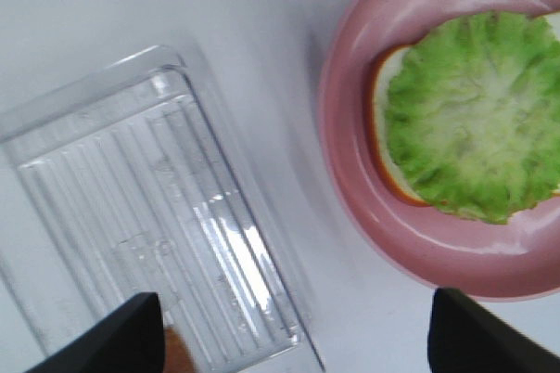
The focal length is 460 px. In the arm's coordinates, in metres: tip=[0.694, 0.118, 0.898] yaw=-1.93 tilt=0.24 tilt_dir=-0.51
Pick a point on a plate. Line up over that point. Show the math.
Plate: at (534, 255)
Where the gripper would land: (279, 217)
Error right in the image ≈ 0.159 m
Error up in the image ≈ -0.019 m
Image right, in the arm's axes = (cos(yaw), sin(yaw)) = (cos(-1.93), sin(-1.93)) = (-0.352, -0.936)
Image up, in the arm's axes = (-sin(yaw), cos(yaw)) = (0.936, -0.352)
Move = error right × image right + error up × image up = 0.159 × (-0.352, -0.936) + (-0.019) × (0.936, -0.352) = (-0.074, -0.142) m
New position = tip + move = (0.694, 0.118) + (-0.074, -0.142) = (0.620, -0.024) m
Distance to move = √((-0.074)² + (-0.142)²) = 0.160 m
Lined up before moving (within 0.02 m)? 0.160 ≥ 0.02, so no
